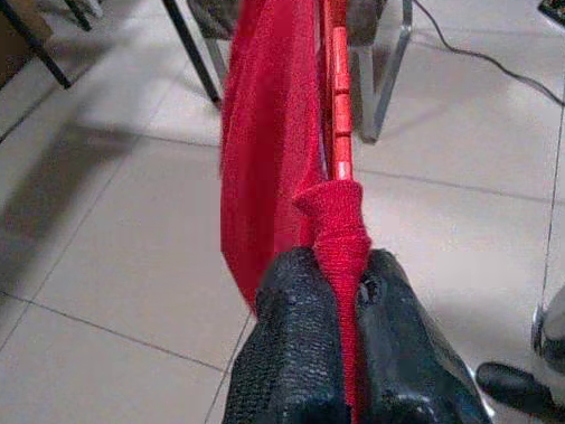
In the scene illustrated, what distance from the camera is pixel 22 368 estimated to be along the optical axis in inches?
39.70

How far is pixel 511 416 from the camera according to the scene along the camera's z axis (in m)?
0.743

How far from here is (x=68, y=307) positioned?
1079 mm

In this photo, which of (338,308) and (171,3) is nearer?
(338,308)

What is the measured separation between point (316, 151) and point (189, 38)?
48.20 inches

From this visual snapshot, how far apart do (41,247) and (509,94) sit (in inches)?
49.42

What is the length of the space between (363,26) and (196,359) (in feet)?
2.491

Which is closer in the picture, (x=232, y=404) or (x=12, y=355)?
(x=232, y=404)

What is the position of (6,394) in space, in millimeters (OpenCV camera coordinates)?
(-600, 397, 981)

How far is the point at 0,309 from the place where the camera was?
1109 mm

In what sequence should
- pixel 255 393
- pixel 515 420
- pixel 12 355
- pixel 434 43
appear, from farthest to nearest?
pixel 434 43 > pixel 12 355 > pixel 515 420 > pixel 255 393

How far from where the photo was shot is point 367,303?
2.77 inches

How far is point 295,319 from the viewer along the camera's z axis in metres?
0.065

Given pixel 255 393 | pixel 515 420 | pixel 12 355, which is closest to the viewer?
pixel 255 393

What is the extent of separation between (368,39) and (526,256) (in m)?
0.546

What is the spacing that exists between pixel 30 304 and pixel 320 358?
1.227m

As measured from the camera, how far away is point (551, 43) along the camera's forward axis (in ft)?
3.770

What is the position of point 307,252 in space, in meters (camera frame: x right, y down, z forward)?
(0.004, 0.007, 0.078)

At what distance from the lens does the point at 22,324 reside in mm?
1073

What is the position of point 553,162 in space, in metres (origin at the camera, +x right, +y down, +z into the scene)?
(0.596, -0.108, 0.985)

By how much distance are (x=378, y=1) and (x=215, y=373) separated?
81.1 cm

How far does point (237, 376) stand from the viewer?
0.068m

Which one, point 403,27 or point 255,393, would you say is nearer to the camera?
point 255,393
